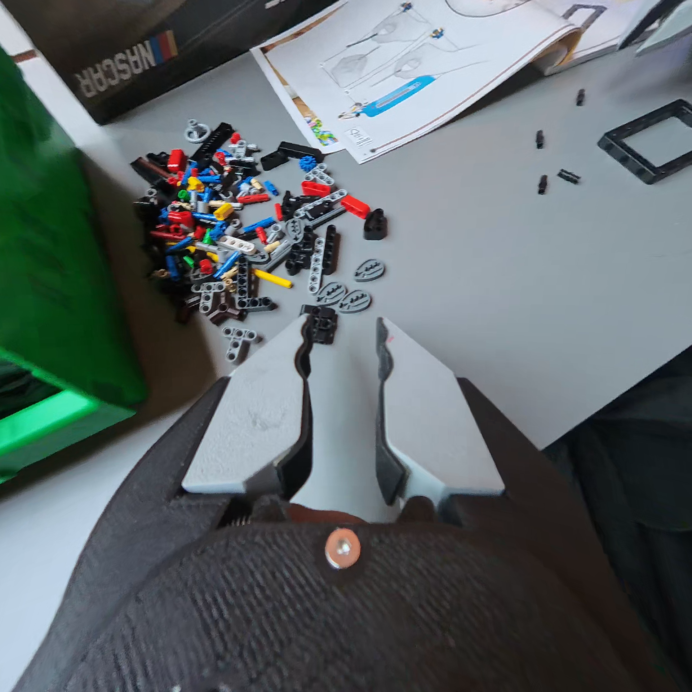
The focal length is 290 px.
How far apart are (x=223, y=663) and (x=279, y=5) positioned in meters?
0.478

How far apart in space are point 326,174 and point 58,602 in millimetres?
319

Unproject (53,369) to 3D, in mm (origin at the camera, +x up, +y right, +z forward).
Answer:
(-9, -113, 112)

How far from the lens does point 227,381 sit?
0.091 meters

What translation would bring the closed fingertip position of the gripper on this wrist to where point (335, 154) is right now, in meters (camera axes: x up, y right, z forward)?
(0.151, -0.009, 0.100)

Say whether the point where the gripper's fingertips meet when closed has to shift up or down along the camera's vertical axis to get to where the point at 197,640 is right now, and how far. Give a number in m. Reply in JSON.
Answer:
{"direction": "down", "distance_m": 0.056}

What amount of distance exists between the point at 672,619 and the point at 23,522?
1.277 feet

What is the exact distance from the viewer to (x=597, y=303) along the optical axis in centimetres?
19.5

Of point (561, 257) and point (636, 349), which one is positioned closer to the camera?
point (636, 349)

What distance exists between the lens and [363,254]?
0.706 ft

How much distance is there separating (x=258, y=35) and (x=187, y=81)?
9.1 cm

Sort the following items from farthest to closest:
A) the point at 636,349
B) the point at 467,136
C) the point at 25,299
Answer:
the point at 467,136
the point at 636,349
the point at 25,299

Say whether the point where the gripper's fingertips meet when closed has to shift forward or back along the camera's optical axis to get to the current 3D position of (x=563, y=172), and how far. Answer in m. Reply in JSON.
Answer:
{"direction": "forward", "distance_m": 0.078}

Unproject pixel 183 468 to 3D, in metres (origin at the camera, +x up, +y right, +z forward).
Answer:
(-0.028, -0.037, 0.067)

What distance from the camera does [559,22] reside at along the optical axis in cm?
25.0

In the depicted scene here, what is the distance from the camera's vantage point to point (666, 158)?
236 millimetres

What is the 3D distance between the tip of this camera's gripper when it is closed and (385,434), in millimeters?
87

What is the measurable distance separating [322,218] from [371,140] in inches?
3.85

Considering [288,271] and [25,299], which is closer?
[25,299]

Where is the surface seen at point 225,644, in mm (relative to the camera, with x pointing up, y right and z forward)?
(-41, -17, 40)

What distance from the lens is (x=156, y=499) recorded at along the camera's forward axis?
6.1 centimetres

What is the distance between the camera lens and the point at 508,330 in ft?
0.625

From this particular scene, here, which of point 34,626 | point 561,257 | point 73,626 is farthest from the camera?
point 561,257

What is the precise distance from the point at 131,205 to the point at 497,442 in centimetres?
30.5

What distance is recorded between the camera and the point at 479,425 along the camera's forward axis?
0.253 feet

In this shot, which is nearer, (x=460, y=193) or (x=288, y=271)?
(x=288, y=271)

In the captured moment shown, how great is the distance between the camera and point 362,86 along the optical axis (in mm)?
279
